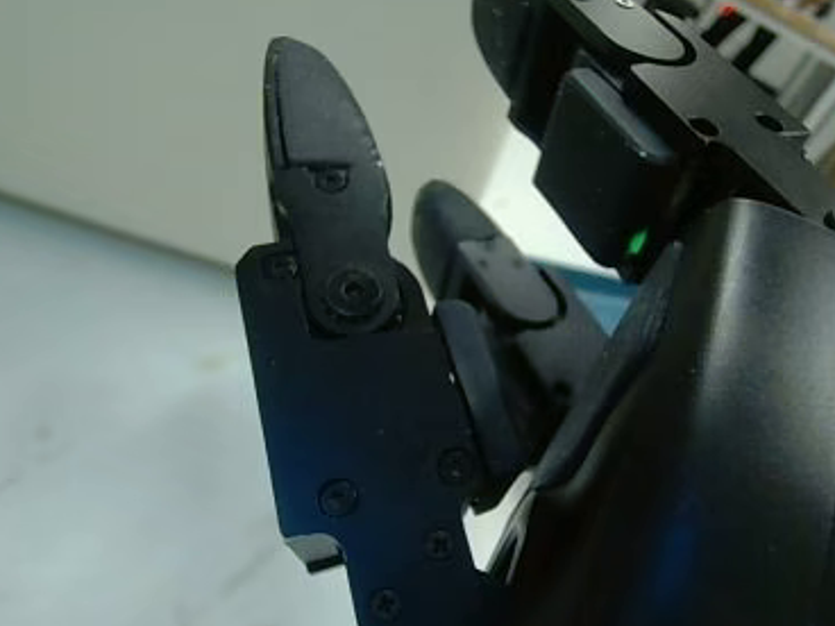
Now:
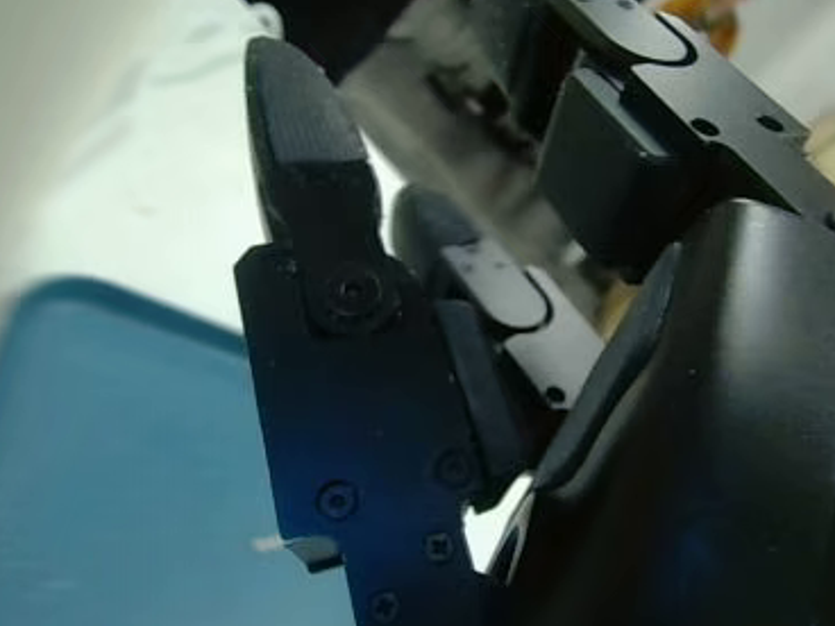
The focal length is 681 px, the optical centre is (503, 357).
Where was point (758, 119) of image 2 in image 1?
on the gripper
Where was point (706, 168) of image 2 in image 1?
on the gripper
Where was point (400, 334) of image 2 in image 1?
on the gripper
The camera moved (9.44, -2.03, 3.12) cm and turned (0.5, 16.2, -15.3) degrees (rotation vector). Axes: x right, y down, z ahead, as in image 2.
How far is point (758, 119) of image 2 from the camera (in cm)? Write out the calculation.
Same point in image 1: it moves with the camera, so can't triangulate
Depth by eye ≈ 9.6 cm
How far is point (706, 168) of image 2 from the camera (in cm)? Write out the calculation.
Same point in image 1: it moves with the camera, so can't triangulate
Depth by eye ≈ 9.1 cm
